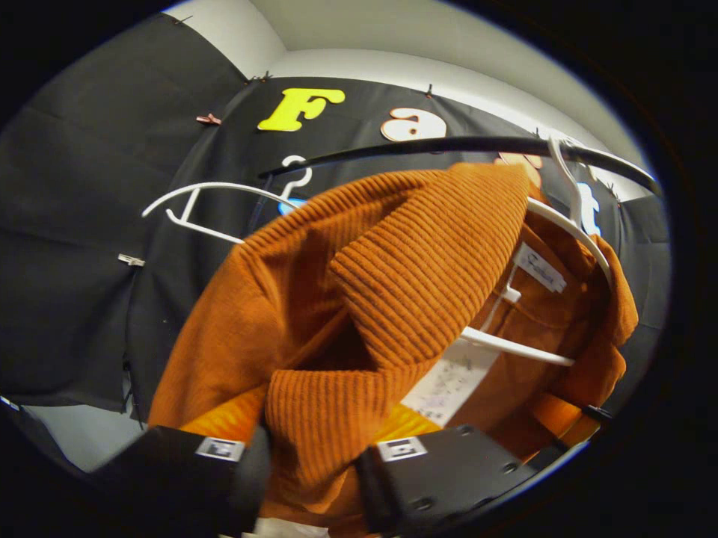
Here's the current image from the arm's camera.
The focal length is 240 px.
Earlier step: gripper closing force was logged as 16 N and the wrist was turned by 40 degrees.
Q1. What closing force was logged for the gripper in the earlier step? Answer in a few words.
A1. 16 N

Q2. Between the jacket at column 357, row 313 and the rail at column 432, row 146, how far is it? Roughly is fine. Tell me briefly.
A2. Best guess: 212 millimetres.

Q3. Is distance camera to the jacket at column 357, row 313 smaller than 200 millimetres?
A3. yes

Q4. Is point column 471, row 294 nearer the camera than point column 194, row 205, or is it the reverse? Answer in a sentence.
A4. Point column 471, row 294 sits closer.

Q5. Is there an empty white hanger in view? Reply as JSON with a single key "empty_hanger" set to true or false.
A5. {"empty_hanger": true}

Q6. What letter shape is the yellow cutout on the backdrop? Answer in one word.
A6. F

Q7. Depth estimate for the rail at column 432, row 146, please. Roughly is fine. Tell me briefly.
A7. 202 millimetres.

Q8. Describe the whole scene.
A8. A gripper with two dark jaws and orange parts is at an orange-brown ribbed garment, which is on a white hanger. Another white hanger hangs empty to the left on a dark rail. Behind them is a black cloth backdrop with colourful letters on it, below a pale wall and ceiling.

